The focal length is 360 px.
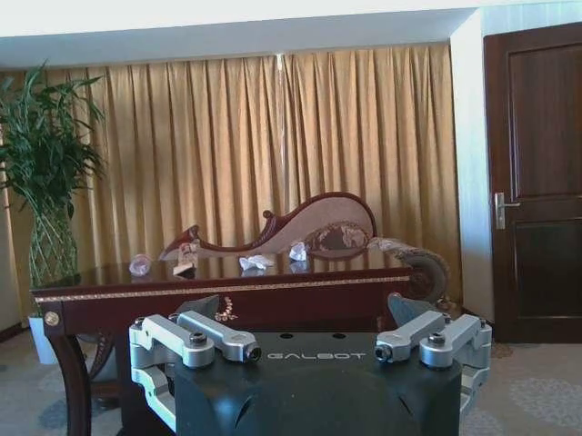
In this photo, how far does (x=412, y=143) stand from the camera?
3.233 m

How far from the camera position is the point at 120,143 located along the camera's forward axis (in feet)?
10.526

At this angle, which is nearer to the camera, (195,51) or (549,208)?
(549,208)

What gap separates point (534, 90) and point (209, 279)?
2351 mm

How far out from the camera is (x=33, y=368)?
7.985 ft

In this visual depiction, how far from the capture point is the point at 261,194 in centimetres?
322.4

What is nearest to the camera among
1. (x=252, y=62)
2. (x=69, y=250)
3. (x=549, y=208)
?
(x=549, y=208)

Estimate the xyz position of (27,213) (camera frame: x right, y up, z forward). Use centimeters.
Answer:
(-234.2, 5.6, 318.2)

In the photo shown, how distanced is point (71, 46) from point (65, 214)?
1.253 metres

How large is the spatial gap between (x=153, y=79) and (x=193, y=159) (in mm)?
800

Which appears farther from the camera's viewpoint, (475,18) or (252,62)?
(252,62)

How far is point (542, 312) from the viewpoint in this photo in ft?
7.521

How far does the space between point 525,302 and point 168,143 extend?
3.049m

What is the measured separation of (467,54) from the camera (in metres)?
2.552

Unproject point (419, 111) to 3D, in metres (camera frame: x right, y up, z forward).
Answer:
(1.216, 1.001, 3.250)

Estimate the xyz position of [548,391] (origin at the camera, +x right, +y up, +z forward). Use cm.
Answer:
(130.3, -85.8, 175.7)

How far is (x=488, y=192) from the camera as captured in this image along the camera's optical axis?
2.374m

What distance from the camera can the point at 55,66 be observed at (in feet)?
10.031

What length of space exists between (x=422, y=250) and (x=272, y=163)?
1740mm

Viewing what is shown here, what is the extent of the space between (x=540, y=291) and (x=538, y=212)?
0.515 metres

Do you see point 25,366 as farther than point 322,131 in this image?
No

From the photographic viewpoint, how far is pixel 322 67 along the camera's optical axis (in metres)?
3.229

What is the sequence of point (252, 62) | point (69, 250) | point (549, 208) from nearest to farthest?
point (549, 208) < point (69, 250) < point (252, 62)
